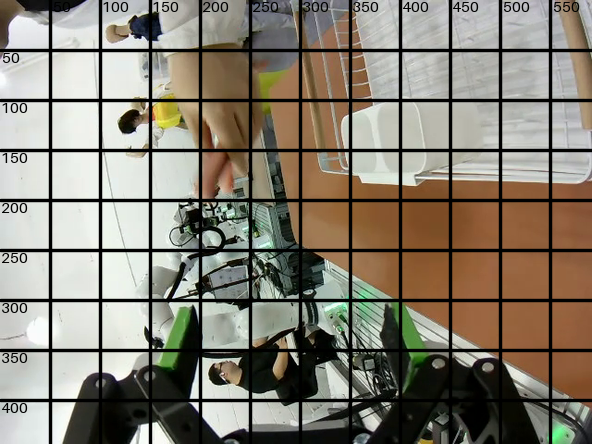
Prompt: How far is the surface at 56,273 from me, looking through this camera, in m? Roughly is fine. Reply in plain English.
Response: That's 4.9 m.

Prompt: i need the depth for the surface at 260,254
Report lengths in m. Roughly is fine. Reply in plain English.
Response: Approximately 2.3 m.

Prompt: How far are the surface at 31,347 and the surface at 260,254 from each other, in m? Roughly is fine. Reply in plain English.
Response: They're about 6.3 m apart.

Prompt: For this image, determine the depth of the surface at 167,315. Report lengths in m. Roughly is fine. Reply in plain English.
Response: The depth is 1.0 m.

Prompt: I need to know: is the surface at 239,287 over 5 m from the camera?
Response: no

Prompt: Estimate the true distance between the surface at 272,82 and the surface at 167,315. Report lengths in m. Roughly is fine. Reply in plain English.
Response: About 2.7 m, straight-line.

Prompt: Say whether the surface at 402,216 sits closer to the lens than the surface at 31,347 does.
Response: yes

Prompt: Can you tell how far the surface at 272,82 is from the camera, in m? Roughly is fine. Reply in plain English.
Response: It's roughly 3.0 m from the lens.

